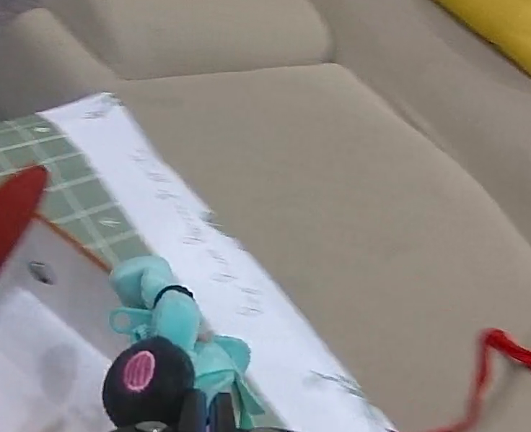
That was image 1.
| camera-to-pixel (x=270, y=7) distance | 115.8 centimeters. |
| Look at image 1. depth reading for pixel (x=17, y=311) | 47.0 centimeters. |
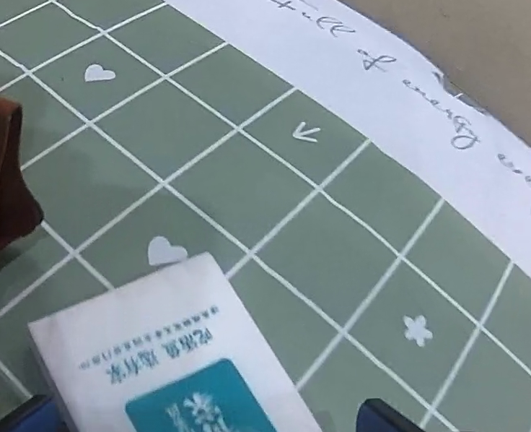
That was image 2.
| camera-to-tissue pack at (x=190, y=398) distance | 15.7 centimeters. |
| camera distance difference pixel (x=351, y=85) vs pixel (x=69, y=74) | 4.5 centimeters. |
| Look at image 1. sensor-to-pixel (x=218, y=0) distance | 105.6 centimeters. |
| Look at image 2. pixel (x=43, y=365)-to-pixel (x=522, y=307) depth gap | 8.4 centimeters. |
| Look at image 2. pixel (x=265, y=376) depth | 17.0 centimeters. |
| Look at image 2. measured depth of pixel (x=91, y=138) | 22.9 centimeters. |
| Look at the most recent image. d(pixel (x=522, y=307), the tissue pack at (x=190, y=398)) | 16.8 centimeters. |
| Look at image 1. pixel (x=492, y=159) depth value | 108.5 centimeters. |
